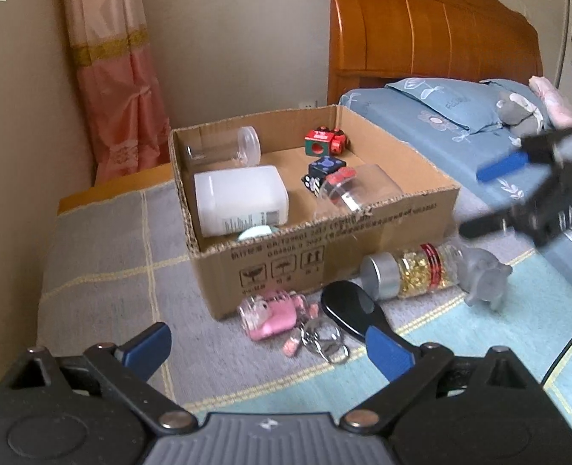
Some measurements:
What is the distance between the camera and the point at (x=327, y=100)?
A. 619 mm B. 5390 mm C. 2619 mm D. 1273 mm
D. 1273 mm
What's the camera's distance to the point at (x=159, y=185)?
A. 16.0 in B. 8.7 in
A. 16.0 in
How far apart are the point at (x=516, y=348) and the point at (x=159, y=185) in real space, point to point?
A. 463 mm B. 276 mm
A. 463 mm
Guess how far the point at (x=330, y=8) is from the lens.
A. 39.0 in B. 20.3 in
A. 39.0 in
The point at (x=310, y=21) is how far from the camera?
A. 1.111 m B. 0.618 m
A. 1.111 m
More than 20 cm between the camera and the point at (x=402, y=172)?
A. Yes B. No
A. Yes
